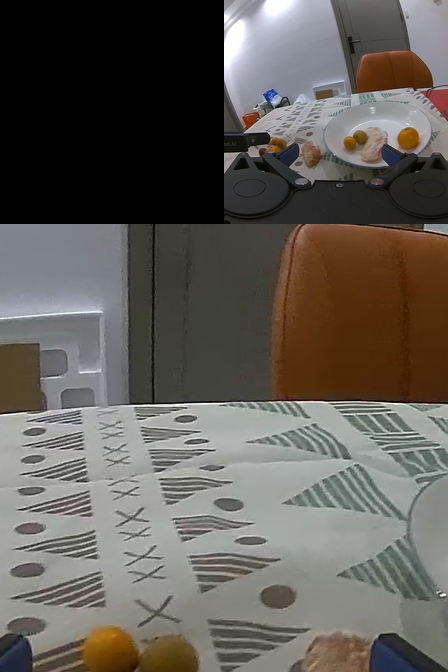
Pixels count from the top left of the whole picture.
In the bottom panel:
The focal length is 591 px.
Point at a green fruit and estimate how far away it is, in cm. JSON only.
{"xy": [168, 658], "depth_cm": 23.5}
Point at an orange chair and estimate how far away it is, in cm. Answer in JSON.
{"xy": [411, 313], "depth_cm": 77.8}
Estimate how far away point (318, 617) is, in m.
0.283
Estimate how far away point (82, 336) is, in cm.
159.1
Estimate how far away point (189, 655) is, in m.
0.238
